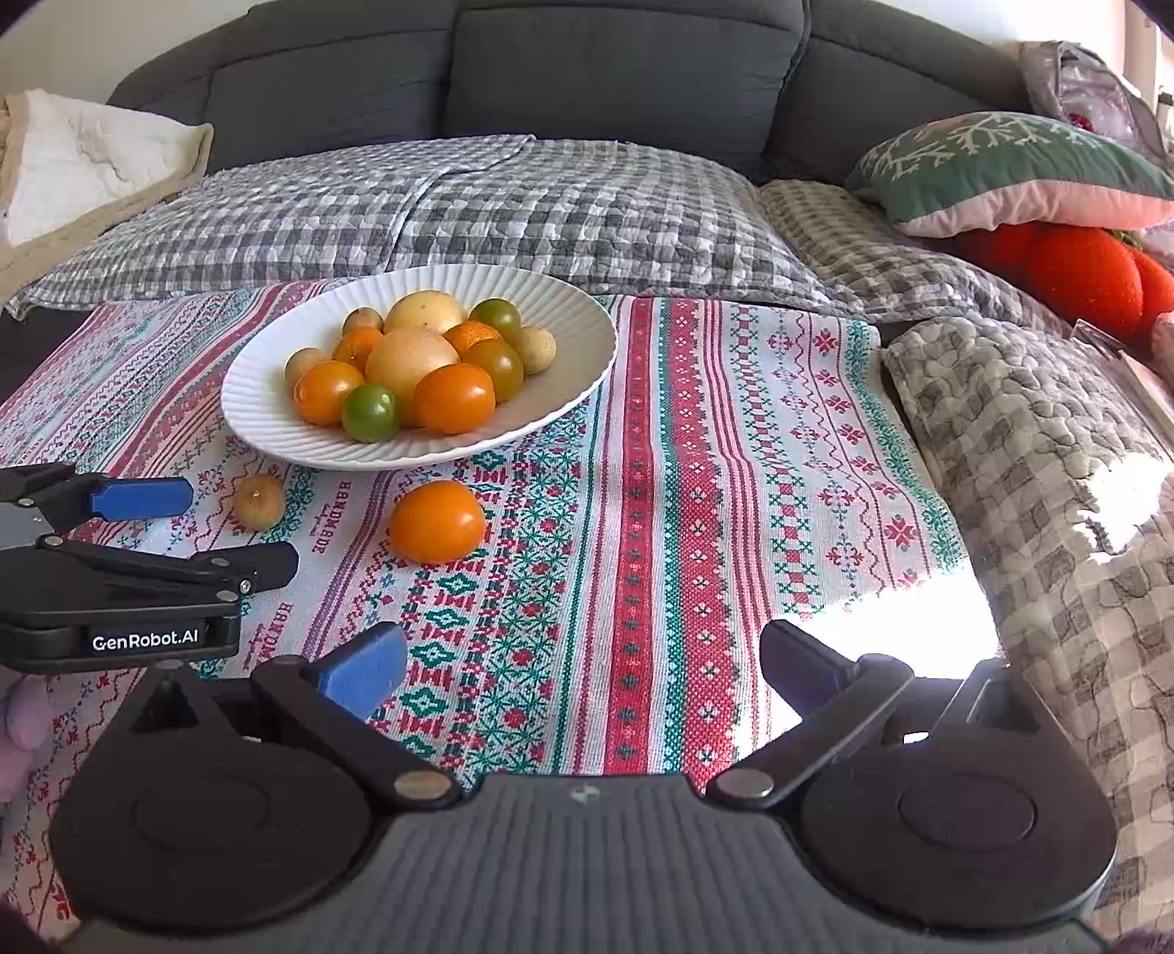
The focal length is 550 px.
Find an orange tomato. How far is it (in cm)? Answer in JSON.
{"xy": [438, 521], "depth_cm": 20.2}
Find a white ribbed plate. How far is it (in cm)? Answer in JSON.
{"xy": [254, 398], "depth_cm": 24.0}
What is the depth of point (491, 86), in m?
0.72
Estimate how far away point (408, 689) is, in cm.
17.2
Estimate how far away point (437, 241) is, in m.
0.41
